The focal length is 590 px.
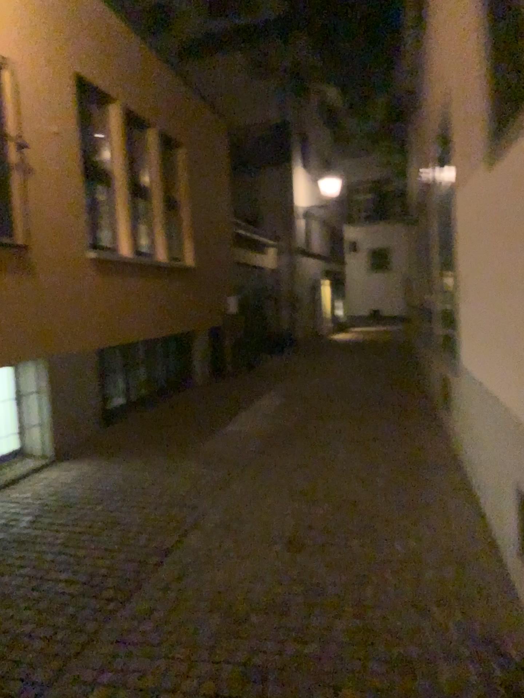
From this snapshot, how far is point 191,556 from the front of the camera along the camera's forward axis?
3572 mm

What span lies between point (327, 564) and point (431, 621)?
2.53ft

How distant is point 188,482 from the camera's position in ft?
16.3

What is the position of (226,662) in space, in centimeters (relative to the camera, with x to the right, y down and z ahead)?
(-15, 137, 250)

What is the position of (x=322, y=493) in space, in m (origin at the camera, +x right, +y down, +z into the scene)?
(0.47, 1.17, 4.50)

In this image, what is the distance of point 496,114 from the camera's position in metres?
3.14

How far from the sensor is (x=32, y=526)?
408 cm

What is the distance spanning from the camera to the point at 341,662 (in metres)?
2.42

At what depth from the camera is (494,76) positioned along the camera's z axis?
123 inches

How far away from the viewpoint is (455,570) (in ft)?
10.3

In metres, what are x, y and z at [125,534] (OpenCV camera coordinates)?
(-0.91, 1.30, 3.94)

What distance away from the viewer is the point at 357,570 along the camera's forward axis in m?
3.22

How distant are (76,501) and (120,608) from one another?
1.68 meters

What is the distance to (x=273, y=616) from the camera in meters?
2.82
